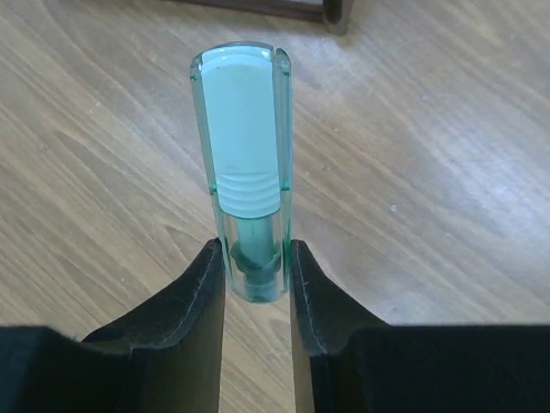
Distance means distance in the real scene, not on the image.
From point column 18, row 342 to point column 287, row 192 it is ten centimetres.
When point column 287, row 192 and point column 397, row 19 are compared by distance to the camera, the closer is point column 287, row 192.
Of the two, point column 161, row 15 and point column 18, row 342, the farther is point column 161, row 15.
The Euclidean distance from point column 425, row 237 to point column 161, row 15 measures twenty-one centimetres.
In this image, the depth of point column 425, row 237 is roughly twenty-five centimetres.
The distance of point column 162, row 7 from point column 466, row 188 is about twenty-one centimetres.
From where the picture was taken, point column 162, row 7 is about twenty-six centimetres away.
